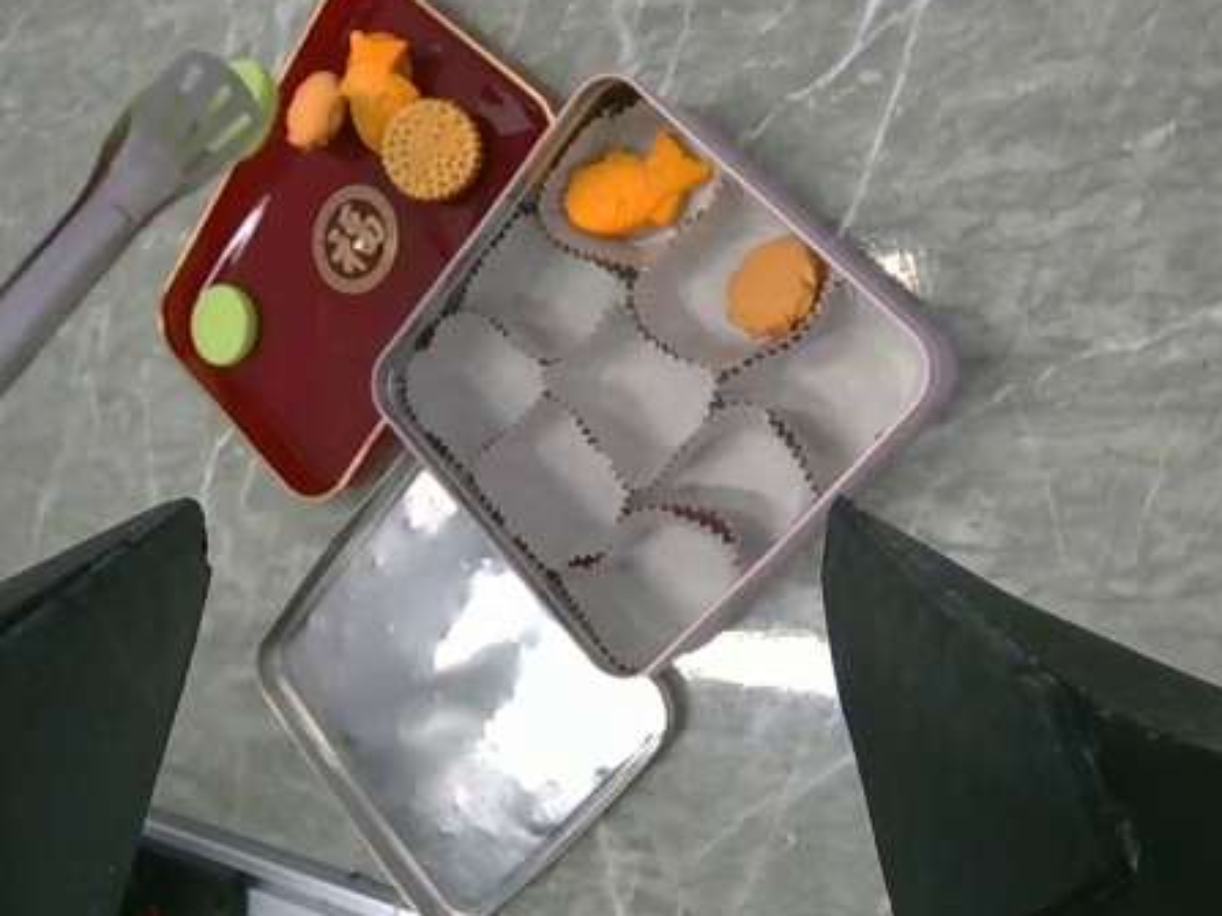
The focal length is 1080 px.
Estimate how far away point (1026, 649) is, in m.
0.092
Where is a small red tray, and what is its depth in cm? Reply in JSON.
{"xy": [334, 252], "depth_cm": 56.1}
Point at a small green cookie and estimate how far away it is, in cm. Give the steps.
Pixel: (225, 318)
Endpoints: (225, 285), (225, 365)
Span in pixels = 365 - 285 = 80 px
Actual span: about 4.4 cm
Depth = focal length * actual span / span in pixels = 1080 * 4.4 / 80 = 59.4 cm
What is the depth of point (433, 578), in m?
0.536
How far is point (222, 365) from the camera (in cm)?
59.9
